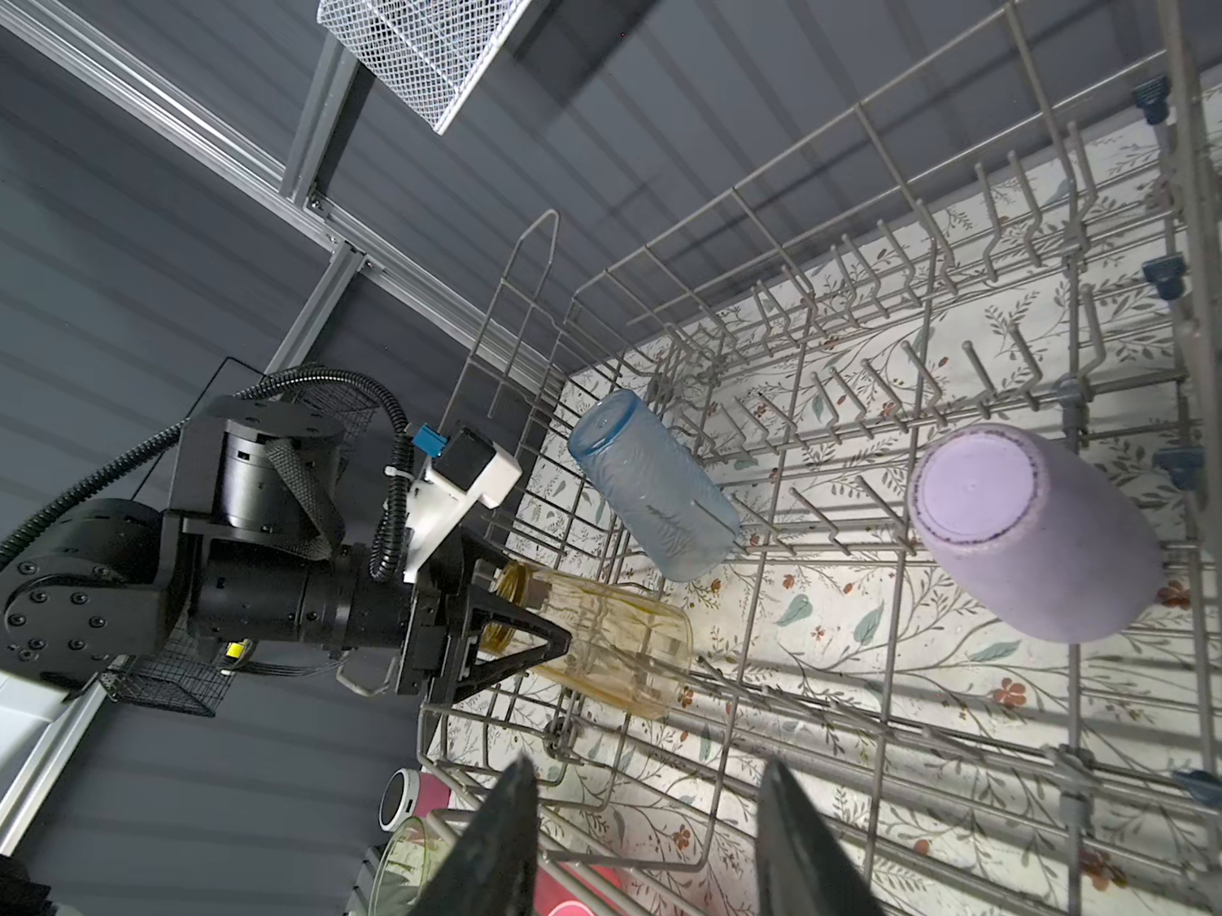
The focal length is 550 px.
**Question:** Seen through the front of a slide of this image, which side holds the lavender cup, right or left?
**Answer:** right

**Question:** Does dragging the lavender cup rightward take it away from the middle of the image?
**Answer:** yes

